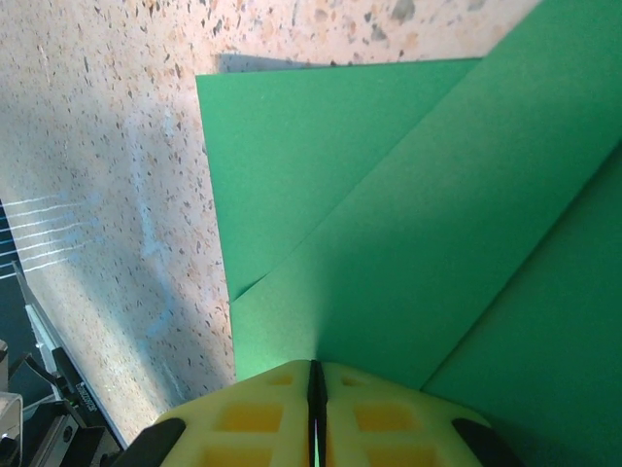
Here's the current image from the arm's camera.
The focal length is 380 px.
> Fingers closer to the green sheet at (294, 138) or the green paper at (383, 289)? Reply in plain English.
When the green paper at (383, 289) and the green sheet at (294, 138) are compared by distance to the fingertips, the closer is the green paper.
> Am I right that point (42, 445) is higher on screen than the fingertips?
No.
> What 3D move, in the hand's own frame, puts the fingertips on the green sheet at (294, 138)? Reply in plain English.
Using the gripper's own axes, the move from the fingertips to the green sheet at (294, 138) is 5 mm left, 56 mm up and 9 mm forward.
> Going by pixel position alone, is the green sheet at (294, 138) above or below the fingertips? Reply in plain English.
In the photo, the green sheet at (294, 138) is above the fingertips.
